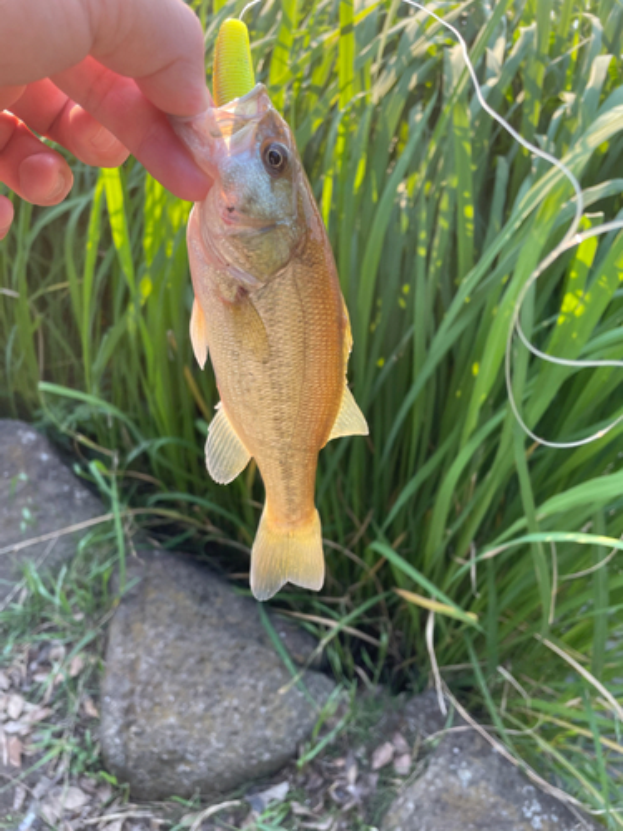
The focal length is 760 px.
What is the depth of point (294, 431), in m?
0.244
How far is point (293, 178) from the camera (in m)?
0.225
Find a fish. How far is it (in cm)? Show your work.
Pixel: (269, 328)
Edge pixels: (240, 98), (304, 587)
Size in the image = √((304 − 240)² + (587 − 98)²) = 493 px
Real size ≈ 15.0 cm
Depth = focal length × real size ÷ size in the image = 760 × 15.0 ÷ 493 = 23.1 cm
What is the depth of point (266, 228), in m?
0.225
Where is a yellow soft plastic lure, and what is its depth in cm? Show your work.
Pixel: (231, 63)
Edge pixels: (228, 102), (235, 20)
Size in the image = √((235 − 228)² + (102 − 20)²) = 82 px
Real size ≈ 2.3 cm
Depth = focal length × real size ÷ size in the image = 760 × 2.3 ÷ 82 = 21.3 cm
